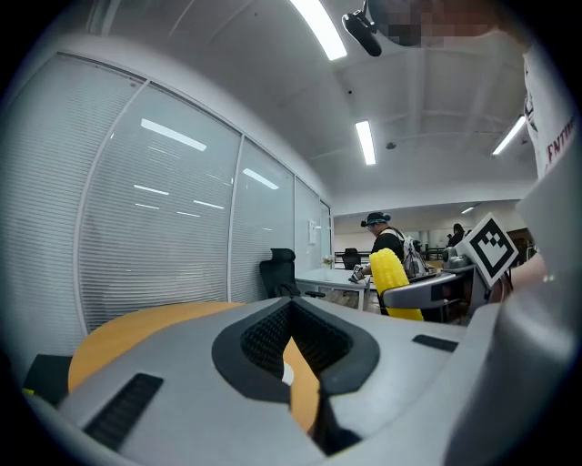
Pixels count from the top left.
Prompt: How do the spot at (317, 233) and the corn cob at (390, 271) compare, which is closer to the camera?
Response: The corn cob at (390, 271)

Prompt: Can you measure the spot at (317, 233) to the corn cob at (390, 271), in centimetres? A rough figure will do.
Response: 270 cm

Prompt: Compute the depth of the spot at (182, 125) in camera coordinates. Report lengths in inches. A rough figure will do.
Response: 30 in

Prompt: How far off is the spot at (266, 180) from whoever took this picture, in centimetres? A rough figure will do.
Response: 159 cm

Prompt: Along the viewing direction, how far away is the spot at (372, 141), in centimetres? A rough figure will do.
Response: 178 cm

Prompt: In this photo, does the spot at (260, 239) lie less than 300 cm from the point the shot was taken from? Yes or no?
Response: Yes

